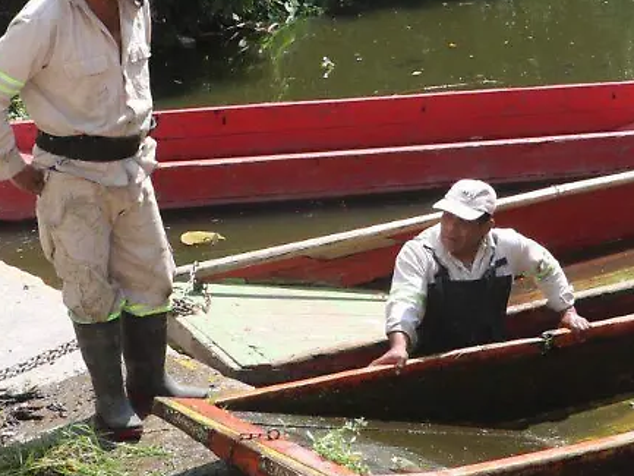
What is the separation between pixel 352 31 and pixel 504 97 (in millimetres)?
6357

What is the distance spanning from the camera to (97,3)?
450 cm

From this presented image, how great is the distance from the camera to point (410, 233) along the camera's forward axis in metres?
7.16

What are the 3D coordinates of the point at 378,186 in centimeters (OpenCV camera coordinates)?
(43, -36, 956)

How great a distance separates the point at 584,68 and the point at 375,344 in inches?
366

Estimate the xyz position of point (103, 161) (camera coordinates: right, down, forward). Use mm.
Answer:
(-706, -255, 4587)

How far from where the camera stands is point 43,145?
4.62 m

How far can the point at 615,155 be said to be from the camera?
31.3ft

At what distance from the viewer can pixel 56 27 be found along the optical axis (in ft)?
14.6

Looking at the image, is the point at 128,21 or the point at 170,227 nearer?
the point at 128,21

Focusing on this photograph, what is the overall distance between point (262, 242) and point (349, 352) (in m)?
3.36

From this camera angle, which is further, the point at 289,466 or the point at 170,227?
the point at 170,227

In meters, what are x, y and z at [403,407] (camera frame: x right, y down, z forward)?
(0.34, 0.67, 5.40)

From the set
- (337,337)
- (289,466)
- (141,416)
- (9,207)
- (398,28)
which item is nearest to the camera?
(289,466)

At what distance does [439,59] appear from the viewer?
588 inches

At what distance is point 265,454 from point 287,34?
1203 centimetres

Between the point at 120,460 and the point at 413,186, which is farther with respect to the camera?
the point at 413,186

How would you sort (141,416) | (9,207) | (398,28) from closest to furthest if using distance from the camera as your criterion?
(141,416), (9,207), (398,28)

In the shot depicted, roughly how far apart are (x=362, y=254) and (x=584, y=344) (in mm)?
1542

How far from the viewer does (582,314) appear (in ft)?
21.7

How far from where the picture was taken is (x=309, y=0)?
56.1 ft

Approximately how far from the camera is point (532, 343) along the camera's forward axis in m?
5.64

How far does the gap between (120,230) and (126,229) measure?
2 centimetres
